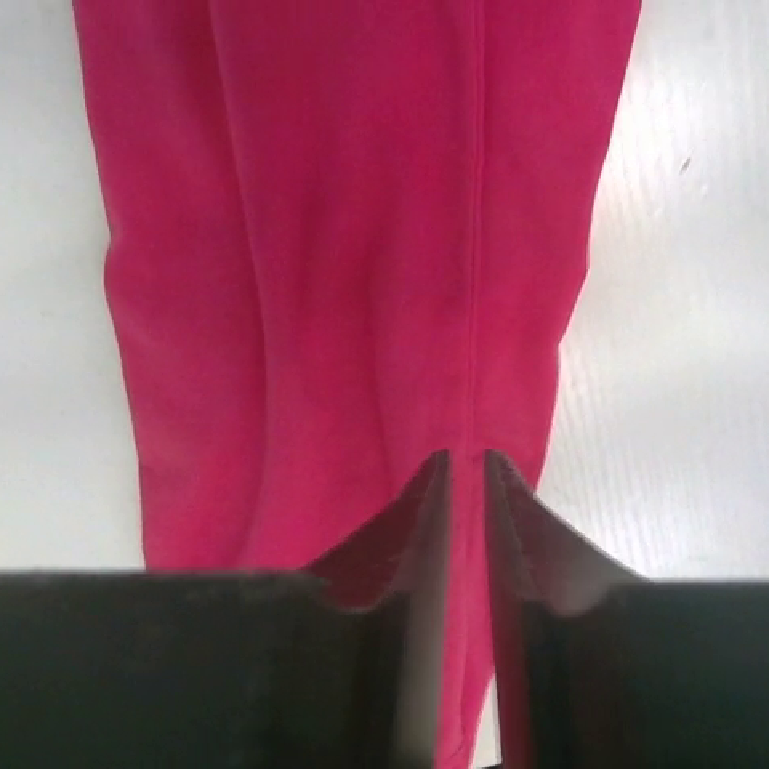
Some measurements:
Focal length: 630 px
| the pink cloth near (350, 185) side relative to gripper (left/right) | Left. |
| fingers to the pink cloth forward along the gripper's axis | 3.6 inches. |
